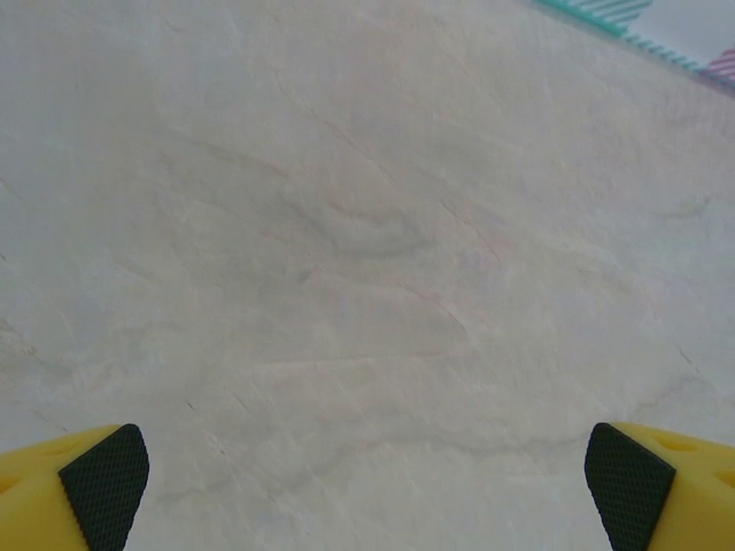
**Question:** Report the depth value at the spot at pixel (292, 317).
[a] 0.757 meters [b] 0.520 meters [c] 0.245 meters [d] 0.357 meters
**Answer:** [c]

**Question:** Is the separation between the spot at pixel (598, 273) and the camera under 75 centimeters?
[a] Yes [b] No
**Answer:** [a]

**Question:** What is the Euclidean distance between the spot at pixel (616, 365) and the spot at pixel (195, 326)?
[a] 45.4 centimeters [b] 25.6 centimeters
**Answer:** [b]

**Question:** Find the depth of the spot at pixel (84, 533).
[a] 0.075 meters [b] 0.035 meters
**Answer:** [a]

